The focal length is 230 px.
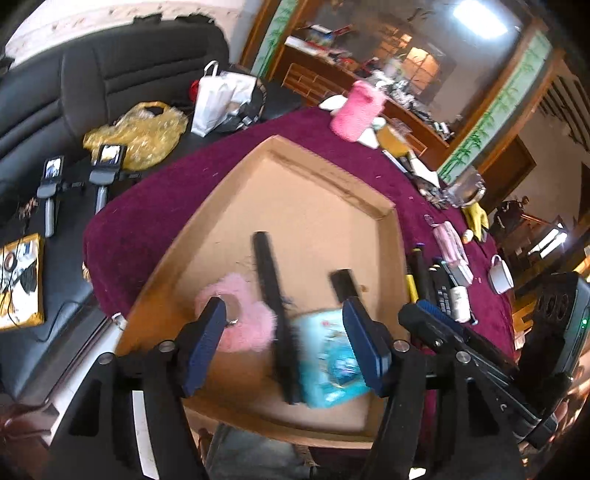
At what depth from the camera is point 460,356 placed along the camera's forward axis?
6.1cm

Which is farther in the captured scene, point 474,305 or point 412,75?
point 412,75

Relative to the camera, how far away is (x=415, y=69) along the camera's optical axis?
0.931 metres

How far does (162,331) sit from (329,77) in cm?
142.6

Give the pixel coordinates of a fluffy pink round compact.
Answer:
(240, 321)

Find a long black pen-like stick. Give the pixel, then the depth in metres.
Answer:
[273,299], 0.170 metres

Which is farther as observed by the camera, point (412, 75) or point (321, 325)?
point (412, 75)

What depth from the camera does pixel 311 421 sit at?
134mm

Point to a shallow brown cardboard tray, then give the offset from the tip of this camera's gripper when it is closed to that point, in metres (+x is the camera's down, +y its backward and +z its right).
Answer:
(332, 185), offset (-0.116, -0.176, 0.068)

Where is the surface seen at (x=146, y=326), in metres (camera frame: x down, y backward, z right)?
(0.057, -0.126, -0.093)

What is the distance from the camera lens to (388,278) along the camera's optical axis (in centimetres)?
24.0

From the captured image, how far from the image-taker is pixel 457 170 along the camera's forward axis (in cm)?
116.5

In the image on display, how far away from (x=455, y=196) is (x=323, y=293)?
68.1 centimetres

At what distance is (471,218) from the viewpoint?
55.4 cm

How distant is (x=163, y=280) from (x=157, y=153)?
654 millimetres

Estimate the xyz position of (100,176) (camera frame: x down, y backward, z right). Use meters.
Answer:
(-0.170, -0.426, -0.470)

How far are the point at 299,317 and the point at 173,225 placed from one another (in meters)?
0.139

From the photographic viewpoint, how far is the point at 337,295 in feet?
0.682

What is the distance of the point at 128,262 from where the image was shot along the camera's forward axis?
0.520 ft

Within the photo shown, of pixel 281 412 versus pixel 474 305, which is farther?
pixel 474 305

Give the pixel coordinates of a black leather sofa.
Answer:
[111, 92]
